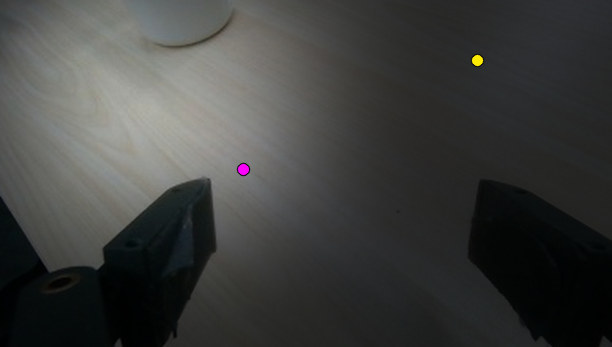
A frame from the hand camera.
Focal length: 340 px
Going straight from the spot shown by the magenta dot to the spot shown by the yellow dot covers 15.2 centimetres.
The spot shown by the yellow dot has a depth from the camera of 20.3 centimetres.
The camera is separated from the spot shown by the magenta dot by 17.9 centimetres.
